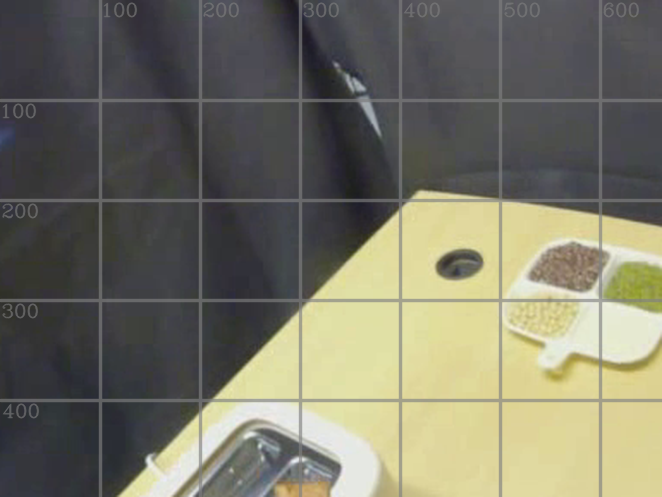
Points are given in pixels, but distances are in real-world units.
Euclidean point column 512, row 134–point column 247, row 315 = 50.0 centimeters.
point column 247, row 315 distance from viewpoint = 86.6 centimeters.
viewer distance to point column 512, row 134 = 72.3 centimeters.
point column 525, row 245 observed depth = 62.9 centimeters.
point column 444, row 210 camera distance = 76.6 centimeters.
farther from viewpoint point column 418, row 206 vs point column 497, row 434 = Point column 418, row 206.
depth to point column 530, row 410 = 42.3 centimeters.
